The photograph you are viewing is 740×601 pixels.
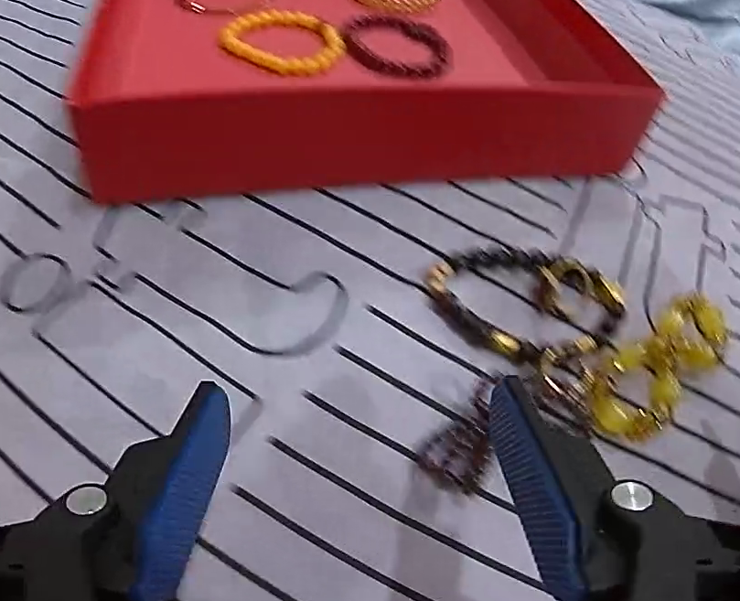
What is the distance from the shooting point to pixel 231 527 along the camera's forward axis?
142 millimetres

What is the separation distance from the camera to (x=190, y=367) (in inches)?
6.57

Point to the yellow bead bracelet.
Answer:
(652, 373)

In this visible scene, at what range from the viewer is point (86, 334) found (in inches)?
6.55

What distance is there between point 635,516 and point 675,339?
0.470 feet

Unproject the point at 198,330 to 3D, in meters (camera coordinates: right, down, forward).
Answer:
(-0.055, 0.010, 0.175)

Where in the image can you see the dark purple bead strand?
(462,448)

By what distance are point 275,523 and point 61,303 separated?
0.102 meters

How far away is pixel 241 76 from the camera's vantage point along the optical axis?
0.253m

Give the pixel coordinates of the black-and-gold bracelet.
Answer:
[516, 302]

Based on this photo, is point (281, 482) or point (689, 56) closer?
point (281, 482)

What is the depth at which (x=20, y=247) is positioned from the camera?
0.588ft

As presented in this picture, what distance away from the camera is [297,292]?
18.8 cm

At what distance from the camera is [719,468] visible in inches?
6.68

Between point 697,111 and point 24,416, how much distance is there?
1.284 feet

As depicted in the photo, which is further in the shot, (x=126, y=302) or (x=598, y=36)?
(x=598, y=36)

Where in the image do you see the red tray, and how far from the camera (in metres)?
[356, 145], 0.199 metres

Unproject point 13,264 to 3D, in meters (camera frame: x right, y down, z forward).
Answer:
(-0.130, -0.010, 0.175)

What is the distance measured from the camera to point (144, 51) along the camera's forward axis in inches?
10.09

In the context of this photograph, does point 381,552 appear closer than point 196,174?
Yes

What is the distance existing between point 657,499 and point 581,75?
0.248 metres
